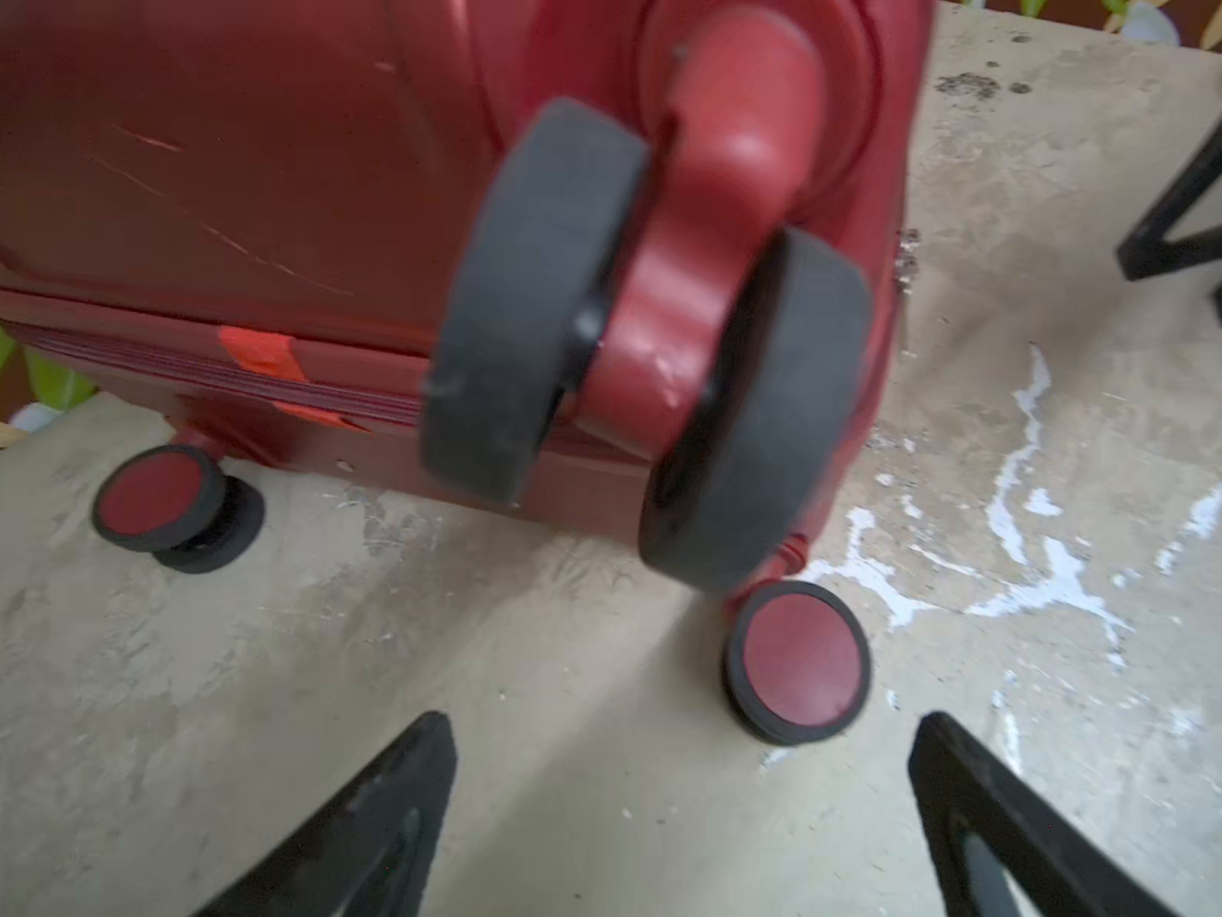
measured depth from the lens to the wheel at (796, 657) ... 0.197m
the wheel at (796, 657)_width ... 0.057m
